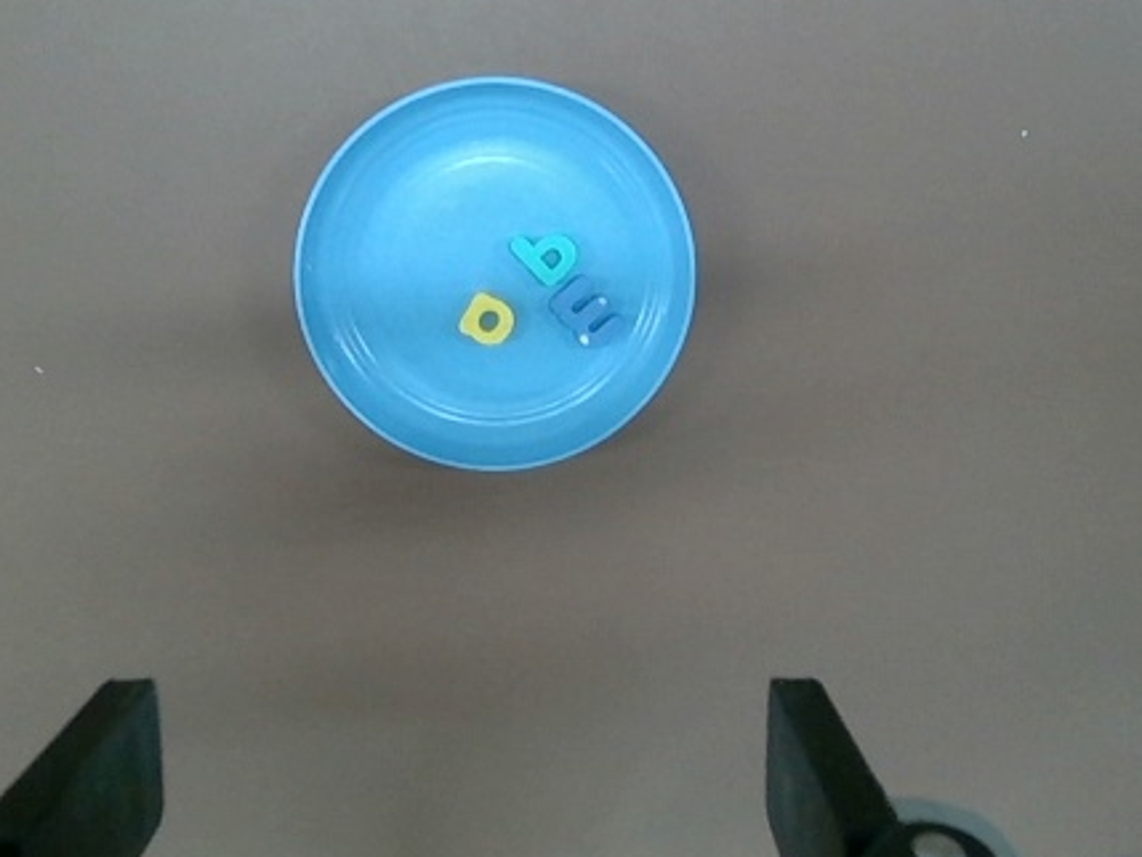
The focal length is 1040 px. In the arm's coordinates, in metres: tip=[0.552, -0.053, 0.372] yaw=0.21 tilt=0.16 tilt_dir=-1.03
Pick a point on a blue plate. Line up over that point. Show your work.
Blue plate: pixel (499, 248)
Where the gripper would land: (473, 260)
Offset right in the image ~ 0.013 m
Offset up in the image ~ 0.005 m
Image right, in the arm's axes = (cos(yaw), sin(yaw)) = (cos(0.21), sin(0.21)) = (0.978, 0.208)
Image up, in the arm's axes = (-sin(yaw), cos(yaw)) = (-0.208, 0.978)
Move = offset right * image right + offset up * image up = 0.013 * (0.978, 0.208) + 0.005 * (-0.208, 0.978) = (0.012, 0.008) m
New position = tip + move = (0.552, -0.053) + (0.012, 0.008) = (0.564, -0.045) m
Distance to move = sqrt(0.012**2 + 0.008**2) = 0.014 m
Lined up before moving (within 0.02 m)? 0.014 < 0.02, so yes
